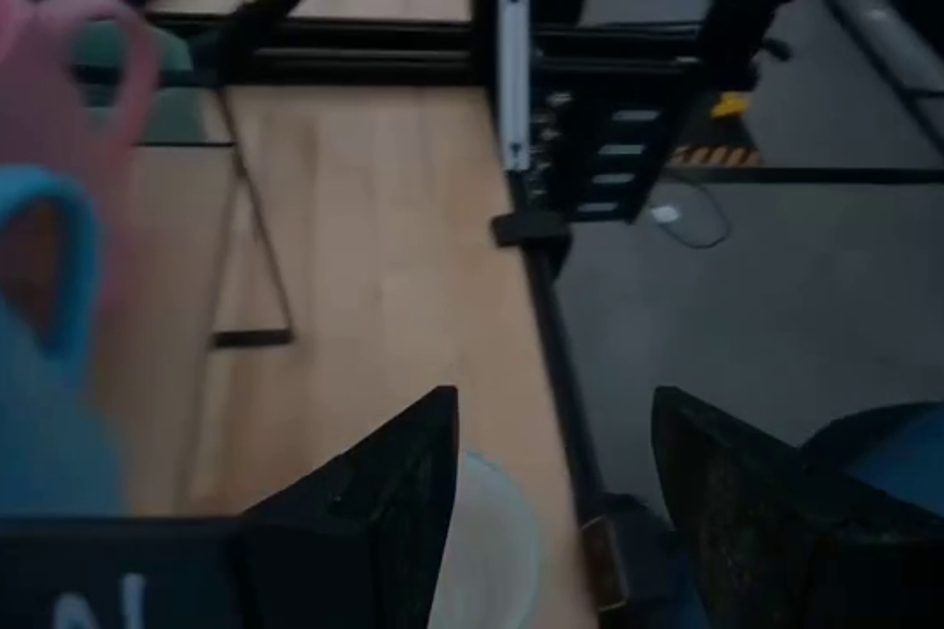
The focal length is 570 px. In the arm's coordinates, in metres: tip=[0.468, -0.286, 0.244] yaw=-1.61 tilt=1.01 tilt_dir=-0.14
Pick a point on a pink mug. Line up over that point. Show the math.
Pink mug: pixel (21, 119)
Where the gripper would land: (481, 587)
Error right in the picture ≈ -0.135 m
Error up in the picture ≈ 0.073 m
Picture right, in the arm's axes = (cos(yaw), sin(yaw)) = (cos(-1.61), sin(-1.61)) = (-0.039, -0.999)
Picture up, in the arm's axes = (-sin(yaw), cos(yaw)) = (0.999, -0.039)
Move = error right × picture right + error up × picture up = -0.135 × (-0.039, -0.999) + 0.073 × (0.999, -0.039) = (0.078, 0.132) m
Target = tip + move = (0.468, -0.286) + (0.078, 0.132) = (0.546, -0.154) m
Distance to move = √(0.078² + 0.132²) = 0.153 m
Lined up before the move (within 0.02 m)? 0.153 ≥ 0.02, so no
